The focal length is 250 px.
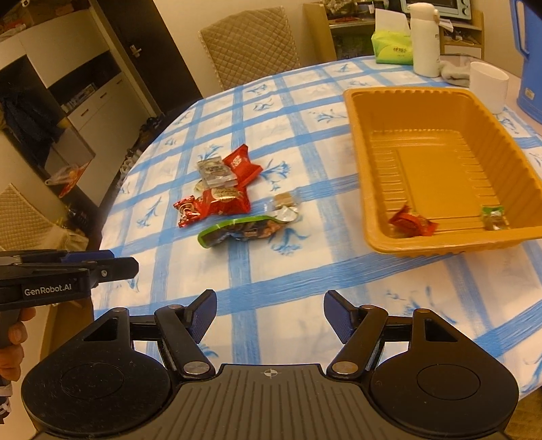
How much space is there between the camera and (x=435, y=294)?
19.4cm

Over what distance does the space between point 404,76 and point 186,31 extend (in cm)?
123.0

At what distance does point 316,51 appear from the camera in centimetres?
114.0

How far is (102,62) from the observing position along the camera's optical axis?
1921 mm

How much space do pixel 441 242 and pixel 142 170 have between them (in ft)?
1.847

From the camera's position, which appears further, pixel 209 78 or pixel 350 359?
pixel 209 78

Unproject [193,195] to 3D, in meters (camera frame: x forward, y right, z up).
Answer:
(0.368, -0.115, 0.058)

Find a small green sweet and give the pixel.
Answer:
(495, 217)

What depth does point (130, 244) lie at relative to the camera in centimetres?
36.9

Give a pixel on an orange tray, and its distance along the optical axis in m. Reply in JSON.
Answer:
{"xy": [379, 169], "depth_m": 0.299}

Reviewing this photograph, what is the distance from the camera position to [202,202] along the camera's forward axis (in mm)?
331

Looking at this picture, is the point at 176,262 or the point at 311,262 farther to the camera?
the point at 176,262

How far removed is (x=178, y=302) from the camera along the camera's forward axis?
0.277 metres

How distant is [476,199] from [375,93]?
20.3 cm

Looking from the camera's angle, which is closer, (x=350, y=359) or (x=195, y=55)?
(x=350, y=359)

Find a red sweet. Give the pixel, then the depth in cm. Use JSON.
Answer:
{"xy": [411, 221], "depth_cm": 22.3}

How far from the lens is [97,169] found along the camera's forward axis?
1.867m

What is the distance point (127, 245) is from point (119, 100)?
2740 mm

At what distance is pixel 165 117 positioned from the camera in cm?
275.9

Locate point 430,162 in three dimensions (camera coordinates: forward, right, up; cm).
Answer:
(28.0, 21.4, 9.5)
